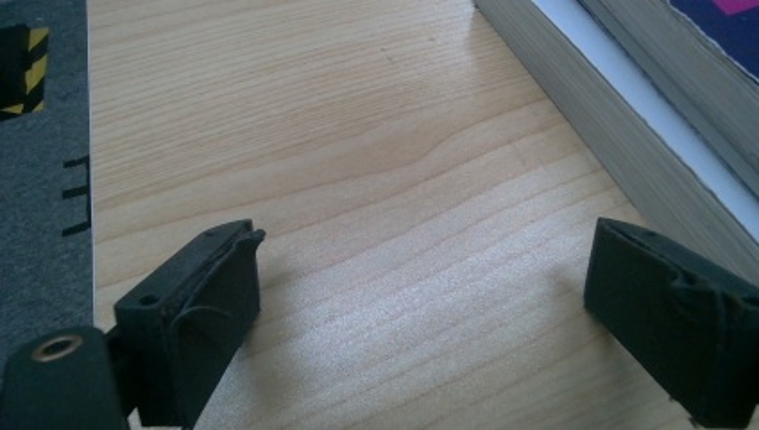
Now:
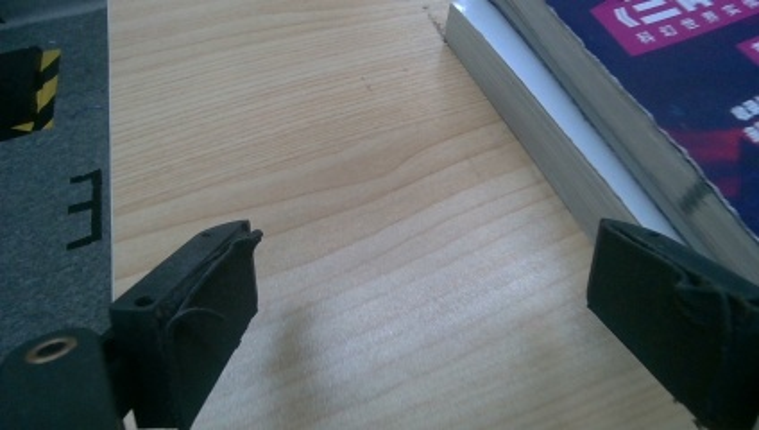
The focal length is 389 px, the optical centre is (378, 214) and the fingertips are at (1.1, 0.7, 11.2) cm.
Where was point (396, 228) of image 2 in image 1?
[430, 226]
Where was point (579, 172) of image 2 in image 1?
[652, 159]
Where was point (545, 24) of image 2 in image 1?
out of view
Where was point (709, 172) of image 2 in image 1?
out of view
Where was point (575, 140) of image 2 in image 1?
[649, 120]
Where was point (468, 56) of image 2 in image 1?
[504, 22]
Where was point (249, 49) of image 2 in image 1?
[250, 15]
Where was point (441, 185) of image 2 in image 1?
[481, 174]
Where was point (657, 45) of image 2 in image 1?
out of view
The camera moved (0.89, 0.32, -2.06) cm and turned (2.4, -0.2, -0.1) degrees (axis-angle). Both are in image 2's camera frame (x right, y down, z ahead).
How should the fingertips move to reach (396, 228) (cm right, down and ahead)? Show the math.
In image 1: (430, 226)
Lens distortion: small
Without the rotation = (430, 226) rotated by (-2.4, 0.2, 0.1) degrees = (431, 242)
Parallax in x = 431 − 396 = 35 px
Pixels from centre = 431 − 378 = 53 px
Depth = (focal length × move right − pixels from centre × move ahead) ÷ parallax = (389 × 0.89 − 53 × (-2.06)) ÷ 35 = (346.21 − (-109.18)) ÷ 35 = 455.39 ÷ 35 = 13.0 cm
Right of the camera = (x − centre x) × depth ÷ focal length = (396 − 378) × 13.0 ÷ 389 = 0.6 cm
Down from the camera = (y − centre y) × depth ÷ focal length = (228 − 214) × 13.0 ÷ 389 = 0.5 cm
Offset = (right, down, depth) − fingertips = (0.6, 0.5, 13.0) − (1.1, 0.7, 11.2) = (-0.5, -0.2, 1.8) cm
Would closing now pinch that exact spot? no
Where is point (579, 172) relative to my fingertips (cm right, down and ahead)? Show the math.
In image 1: (652, 159)
Lens distortion: small
Without the rotation = (652, 159) rotated by (-2.4, 0.2, 0.1) degrees = (653, 176)
Parallax in x = 653 − 579 = 74 px
Pixels from centre = 653 − 378 = 275 px
Depth = (focal length × move right − pixels from centre × move ahead) ÷ parallax = (389 × 0.89 − 275 × (-2.06)) ÷ 74 = (346.21 − (-566.5)) ÷ 74 = 912.71 ÷ 74 = 12.3 cm
Right of the camera = (x − centre x) × depth ÷ focal length = (579 − 378) × 12.3 ÷ 389 = 6.4 cm
Down from the camera = (y − centre y) × depth ÷ focal length = (172 − 214) × 12.3 ÷ 389 = -1.3 cm
Offset = (right, down, depth) − fingertips = (6.4, -1.3, 12.3) − (1.1, 0.7, 11.2) = (5.3, -2.0, 1.1) cm
Would closing now pinch that exact spot? no
